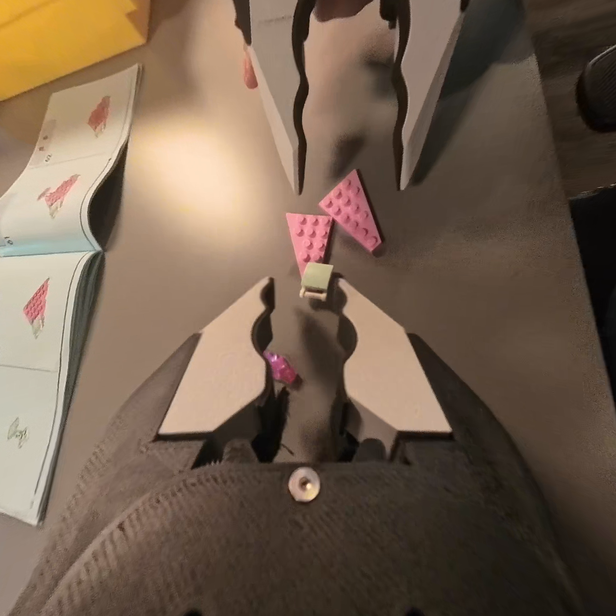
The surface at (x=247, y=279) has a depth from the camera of 0.17 m.
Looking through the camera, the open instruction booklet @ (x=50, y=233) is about 0.22 m away.
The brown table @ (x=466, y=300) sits 0.14 m from the camera.
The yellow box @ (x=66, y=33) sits 0.24 m from the camera.
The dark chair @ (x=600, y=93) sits 0.21 m from the camera.
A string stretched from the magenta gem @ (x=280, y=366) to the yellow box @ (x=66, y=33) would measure 0.37 m.
